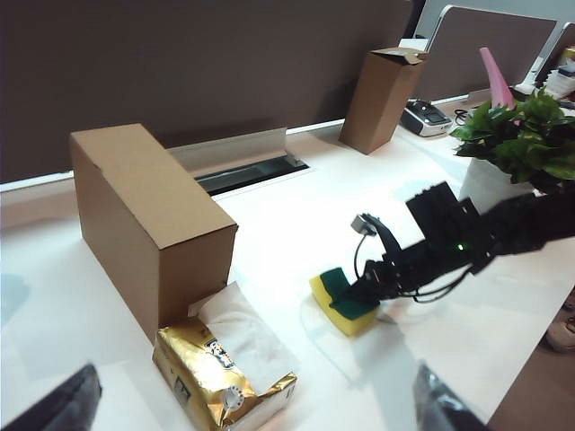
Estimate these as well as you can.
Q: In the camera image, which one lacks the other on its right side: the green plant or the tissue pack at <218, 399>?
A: the green plant
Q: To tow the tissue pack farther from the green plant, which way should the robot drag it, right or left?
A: left
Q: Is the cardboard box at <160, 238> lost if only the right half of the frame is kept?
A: yes
